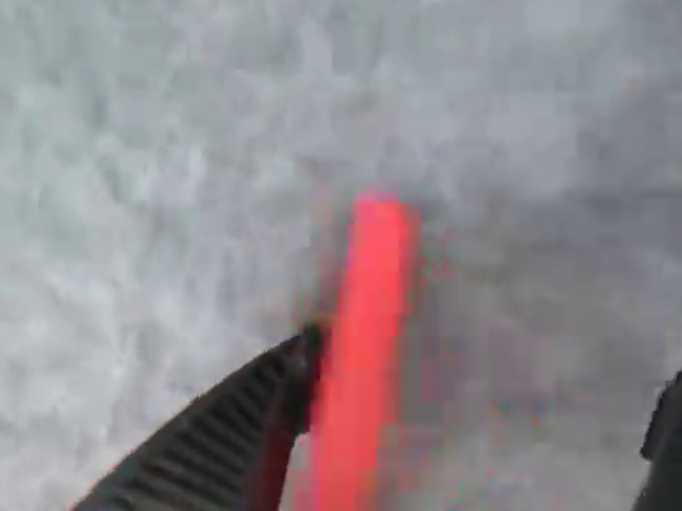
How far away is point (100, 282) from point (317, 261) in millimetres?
38

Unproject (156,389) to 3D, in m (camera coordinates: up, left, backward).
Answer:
(-0.025, 0.034, -0.118)

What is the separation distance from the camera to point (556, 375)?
0.117m

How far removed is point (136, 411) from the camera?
0.120 m

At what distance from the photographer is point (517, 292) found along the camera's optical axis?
0.111 meters

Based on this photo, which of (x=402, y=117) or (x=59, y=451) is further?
(x=59, y=451)

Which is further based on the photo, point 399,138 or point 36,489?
point 36,489

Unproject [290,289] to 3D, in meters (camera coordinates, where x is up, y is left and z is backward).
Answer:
(-0.006, 0.009, -0.111)

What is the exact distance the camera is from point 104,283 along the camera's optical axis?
0.111 meters

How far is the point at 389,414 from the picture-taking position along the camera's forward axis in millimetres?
121

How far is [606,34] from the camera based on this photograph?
0.095 meters

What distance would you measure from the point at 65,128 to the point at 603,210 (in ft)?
0.293

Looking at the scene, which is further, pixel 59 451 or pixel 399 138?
pixel 59 451

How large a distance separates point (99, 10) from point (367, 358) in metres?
0.071

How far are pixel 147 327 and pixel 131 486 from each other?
35mm

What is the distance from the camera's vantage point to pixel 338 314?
0.113 metres

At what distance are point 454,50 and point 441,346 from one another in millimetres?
52

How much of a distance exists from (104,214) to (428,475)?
0.257ft

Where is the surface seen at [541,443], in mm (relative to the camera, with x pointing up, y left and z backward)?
(-36, -38, -122)

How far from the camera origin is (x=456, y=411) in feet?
0.394

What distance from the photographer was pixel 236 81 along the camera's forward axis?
3.90 inches
